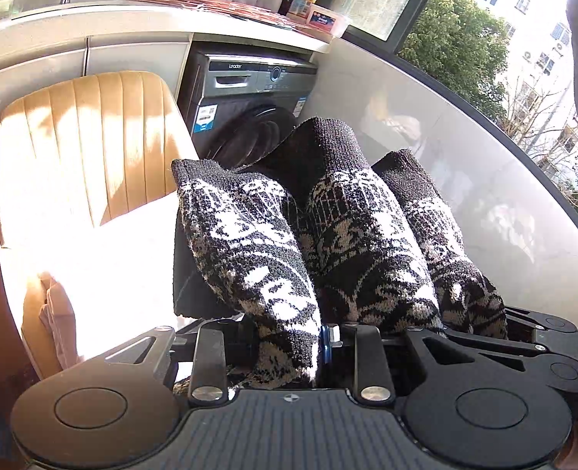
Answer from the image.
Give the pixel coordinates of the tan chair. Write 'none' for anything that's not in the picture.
x=85, y=148
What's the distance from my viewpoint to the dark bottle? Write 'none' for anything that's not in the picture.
none
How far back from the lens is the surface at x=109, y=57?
40.6 cm.
